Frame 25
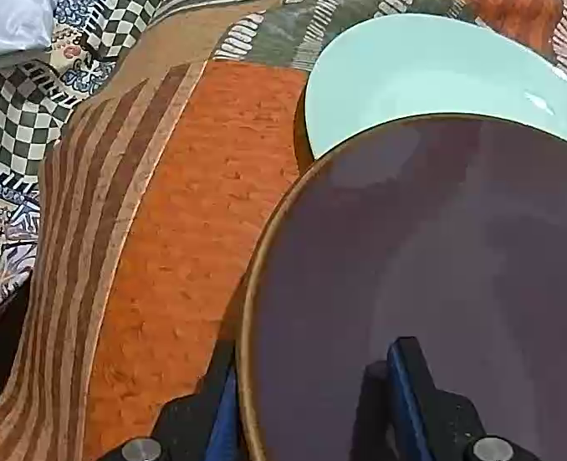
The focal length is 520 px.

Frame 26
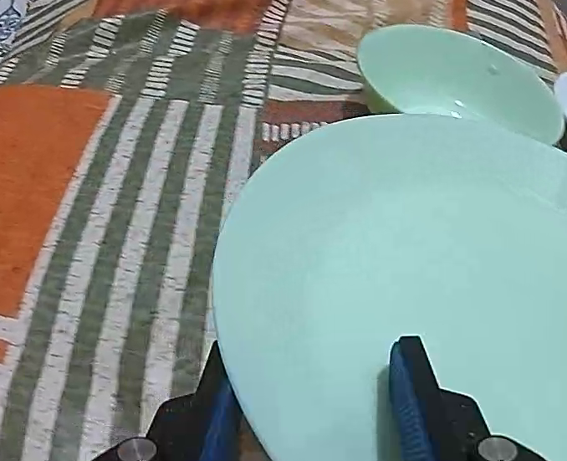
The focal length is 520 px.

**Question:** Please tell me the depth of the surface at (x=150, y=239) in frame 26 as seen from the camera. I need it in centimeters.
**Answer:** The surface at (x=150, y=239) in frame 26 is at a depth of 25.5 centimeters.

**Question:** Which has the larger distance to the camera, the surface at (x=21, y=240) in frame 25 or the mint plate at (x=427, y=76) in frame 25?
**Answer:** Of the surface at (x=21, y=240) in frame 25 and the mint plate at (x=427, y=76) in frame 25, the camera is farther from the surface at (x=21, y=240) in frame 25.

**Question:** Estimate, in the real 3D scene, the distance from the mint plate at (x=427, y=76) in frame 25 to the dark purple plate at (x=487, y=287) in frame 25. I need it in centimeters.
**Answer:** Measured point to point, the mint plate at (x=427, y=76) in frame 25 and the dark purple plate at (x=487, y=287) in frame 25 are 13.2 centimeters apart.

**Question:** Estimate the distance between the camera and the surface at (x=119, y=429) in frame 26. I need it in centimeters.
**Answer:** Measured from the camera, the surface at (x=119, y=429) in frame 26 is 19.1 centimeters away.

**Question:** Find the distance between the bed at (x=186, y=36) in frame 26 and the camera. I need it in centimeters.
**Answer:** The bed at (x=186, y=36) in frame 26 lies at roughly 40.3 centimeters from the camera.

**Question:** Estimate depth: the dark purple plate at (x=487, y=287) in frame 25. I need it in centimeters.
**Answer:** The range from the camera to the dark purple plate at (x=487, y=287) in frame 25 is 14.6 centimeters.

